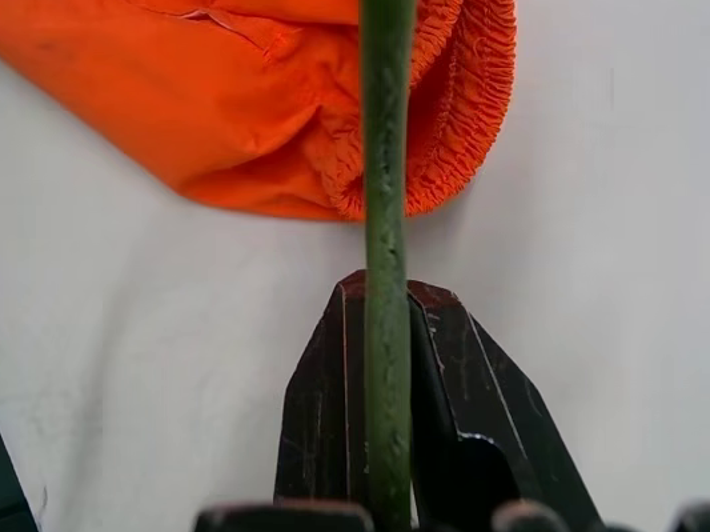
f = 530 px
From the camera, how far is the spot at (473,28)? Measure in mm.
Answer:
132 millimeters
how far is it the spot at (473,28) to the spot at (315,363)
Measure in mm.
Answer:
103 millimeters
Which object, the spot at (279,44) or the spot at (315,363), has more distance to the camera?
Answer:
the spot at (279,44)
How far away from the viewer does the spot at (196,14) sit? Measure in mm.
Answer:
157 millimeters
What's the depth to the spot at (36,443)? Measure in mm.
Answer:
172 millimeters
camera to the spot at (13,248) distance pls
Measure in mm.
Answer:
168 millimeters
The spot at (220,319) — depth? Measure in mm.
Answer:
180 millimeters
